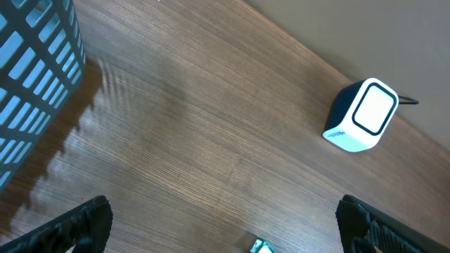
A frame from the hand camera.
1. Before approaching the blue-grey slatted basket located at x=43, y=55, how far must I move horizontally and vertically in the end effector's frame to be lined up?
Left: 16.3 cm / up: 4.1 cm
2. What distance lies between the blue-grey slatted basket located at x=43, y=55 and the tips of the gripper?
About 21.7 cm
